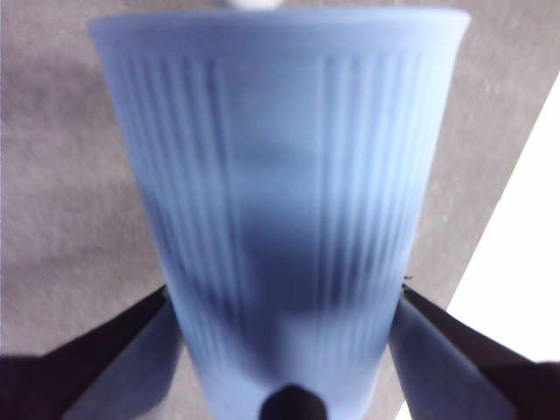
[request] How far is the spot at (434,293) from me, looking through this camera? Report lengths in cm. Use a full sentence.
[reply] In this image, the depth of the spot at (434,293) is roughly 63.2 cm.
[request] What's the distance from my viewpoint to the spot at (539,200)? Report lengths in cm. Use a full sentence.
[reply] In this image, the depth of the spot at (539,200) is roughly 59.9 cm.
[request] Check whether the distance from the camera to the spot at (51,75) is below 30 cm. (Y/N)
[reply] Y
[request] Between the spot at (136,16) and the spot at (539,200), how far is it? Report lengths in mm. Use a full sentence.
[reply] The 3D distance between the spot at (539,200) and the spot at (136,16) comes to 677 mm.
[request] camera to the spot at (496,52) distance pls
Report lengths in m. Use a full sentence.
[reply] Relative to the camera, the spot at (496,52) sits at a depth of 0.404 m.
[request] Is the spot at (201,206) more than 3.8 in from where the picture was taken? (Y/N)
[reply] N
